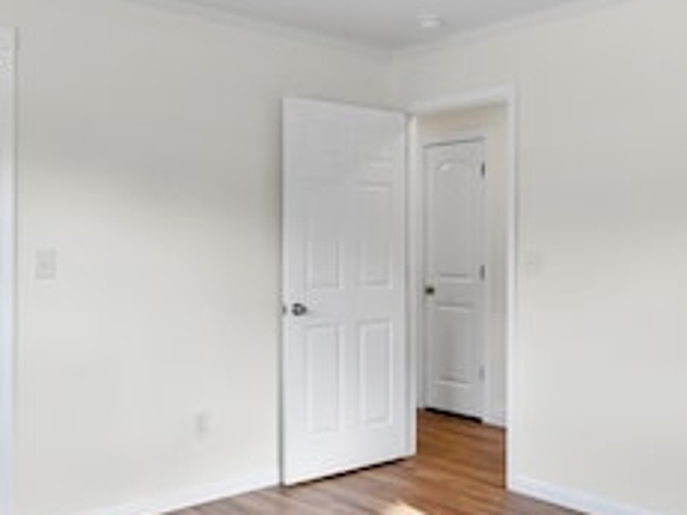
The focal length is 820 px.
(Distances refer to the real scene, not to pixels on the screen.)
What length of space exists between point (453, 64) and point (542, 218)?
3.59 ft

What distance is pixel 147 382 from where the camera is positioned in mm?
3968

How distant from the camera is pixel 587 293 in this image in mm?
3810

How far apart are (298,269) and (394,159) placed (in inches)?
35.9

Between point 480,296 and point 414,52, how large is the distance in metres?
1.90

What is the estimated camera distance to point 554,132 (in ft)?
13.0

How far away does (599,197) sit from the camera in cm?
375

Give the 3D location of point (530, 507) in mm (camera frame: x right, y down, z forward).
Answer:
(927, 1205, 3927)

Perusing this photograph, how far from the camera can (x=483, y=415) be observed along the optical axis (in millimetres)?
5790

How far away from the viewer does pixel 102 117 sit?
3804 mm

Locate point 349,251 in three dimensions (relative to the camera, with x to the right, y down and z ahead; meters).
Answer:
(0.06, -0.04, 4.63)

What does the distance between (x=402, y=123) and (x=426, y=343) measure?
2083mm

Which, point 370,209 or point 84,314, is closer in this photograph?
point 84,314

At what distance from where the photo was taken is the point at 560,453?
156 inches

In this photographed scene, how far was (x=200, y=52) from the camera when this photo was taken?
4101 millimetres

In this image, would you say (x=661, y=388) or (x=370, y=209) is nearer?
(x=661, y=388)

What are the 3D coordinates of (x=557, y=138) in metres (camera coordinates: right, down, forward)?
(1.08, -0.59, 3.94)

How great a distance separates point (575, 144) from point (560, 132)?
4.5 inches

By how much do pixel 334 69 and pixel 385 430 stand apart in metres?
2.08

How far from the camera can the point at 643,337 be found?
3567 mm
